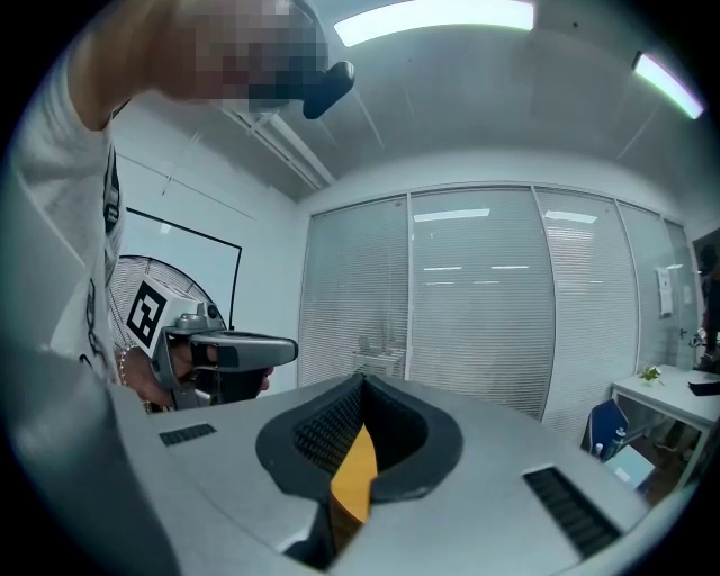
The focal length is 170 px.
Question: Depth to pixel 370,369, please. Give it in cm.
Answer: 136.7 centimeters

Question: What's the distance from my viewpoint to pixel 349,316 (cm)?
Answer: 153.7 centimeters

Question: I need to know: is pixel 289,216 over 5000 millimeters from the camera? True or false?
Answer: false

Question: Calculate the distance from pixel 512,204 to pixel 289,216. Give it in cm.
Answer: 252.0 centimeters

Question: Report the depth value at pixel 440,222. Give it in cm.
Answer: 135.8 centimeters

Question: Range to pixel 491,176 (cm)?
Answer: 120.0 centimeters

